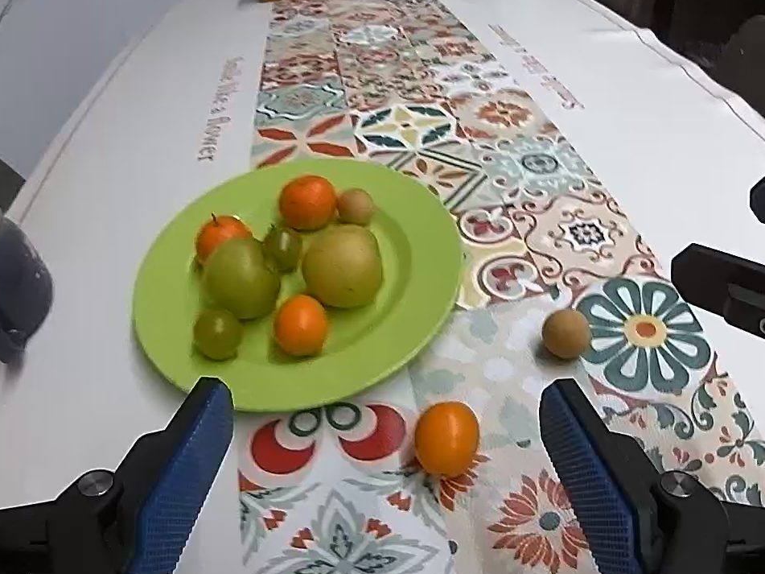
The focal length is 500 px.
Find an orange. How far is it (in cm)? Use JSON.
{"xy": [447, 433], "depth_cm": 21.4}
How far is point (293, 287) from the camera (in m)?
0.317
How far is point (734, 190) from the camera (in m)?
0.368
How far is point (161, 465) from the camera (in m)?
0.079
